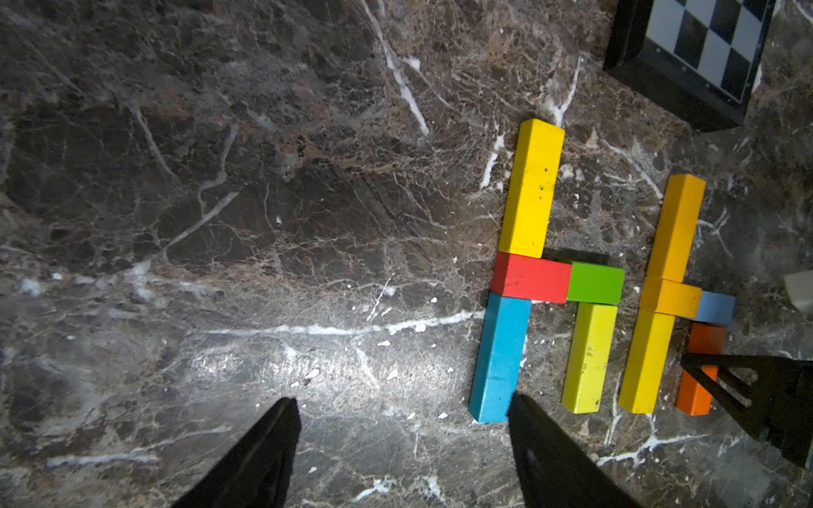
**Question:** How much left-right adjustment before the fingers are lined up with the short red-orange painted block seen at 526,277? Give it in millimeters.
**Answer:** right 93 mm

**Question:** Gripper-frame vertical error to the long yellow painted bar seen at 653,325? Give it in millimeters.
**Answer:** down 90 mm

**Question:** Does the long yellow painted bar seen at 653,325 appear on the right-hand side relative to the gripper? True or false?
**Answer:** true

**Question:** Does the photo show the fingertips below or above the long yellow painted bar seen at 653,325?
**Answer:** below

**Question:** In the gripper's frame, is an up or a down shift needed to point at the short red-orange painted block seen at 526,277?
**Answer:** down

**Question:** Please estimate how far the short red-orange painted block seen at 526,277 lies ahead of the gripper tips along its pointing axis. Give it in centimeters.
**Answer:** 11.5 cm

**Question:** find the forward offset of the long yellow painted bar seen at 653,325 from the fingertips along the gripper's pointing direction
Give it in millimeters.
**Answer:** 140 mm

